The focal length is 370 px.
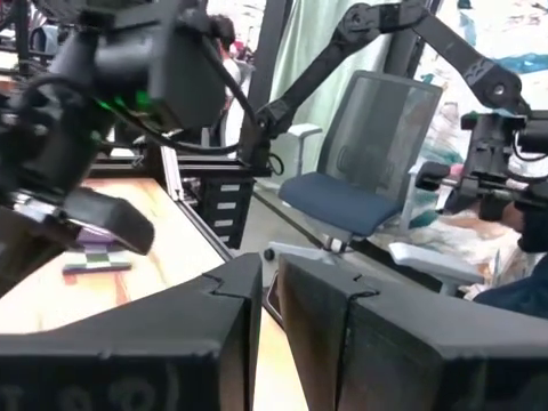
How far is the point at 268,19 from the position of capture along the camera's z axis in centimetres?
290.6

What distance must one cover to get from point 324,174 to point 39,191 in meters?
1.928

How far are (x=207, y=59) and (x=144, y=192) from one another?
0.441m

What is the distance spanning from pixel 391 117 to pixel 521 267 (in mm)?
904

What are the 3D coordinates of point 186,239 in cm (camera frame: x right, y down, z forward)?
(-12.5, 4.8, 51.8)

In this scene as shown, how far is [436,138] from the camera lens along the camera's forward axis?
1.944 metres

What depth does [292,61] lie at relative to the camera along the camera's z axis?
2.863 m

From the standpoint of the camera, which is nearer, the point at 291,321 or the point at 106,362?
the point at 106,362

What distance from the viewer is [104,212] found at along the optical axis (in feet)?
0.767

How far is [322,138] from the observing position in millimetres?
2083

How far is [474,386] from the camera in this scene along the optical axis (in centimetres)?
3.9

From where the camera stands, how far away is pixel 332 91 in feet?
8.454

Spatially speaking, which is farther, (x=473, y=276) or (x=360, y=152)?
(x=360, y=152)

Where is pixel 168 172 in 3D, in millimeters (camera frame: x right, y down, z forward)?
(-189, -58, 646)

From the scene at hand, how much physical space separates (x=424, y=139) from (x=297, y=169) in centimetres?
63.0

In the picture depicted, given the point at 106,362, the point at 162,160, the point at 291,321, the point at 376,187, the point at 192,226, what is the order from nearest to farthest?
the point at 106,362 → the point at 291,321 → the point at 192,226 → the point at 162,160 → the point at 376,187

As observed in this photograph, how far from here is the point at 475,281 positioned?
92.8cm

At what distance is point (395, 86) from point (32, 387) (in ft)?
6.759

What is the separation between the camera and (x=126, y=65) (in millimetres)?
212

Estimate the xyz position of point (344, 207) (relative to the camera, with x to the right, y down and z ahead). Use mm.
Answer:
(313, 8, 1717)

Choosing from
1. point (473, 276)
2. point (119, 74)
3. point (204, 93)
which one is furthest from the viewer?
point (473, 276)

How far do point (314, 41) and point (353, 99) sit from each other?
3.253 ft

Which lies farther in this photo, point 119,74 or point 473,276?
point 473,276
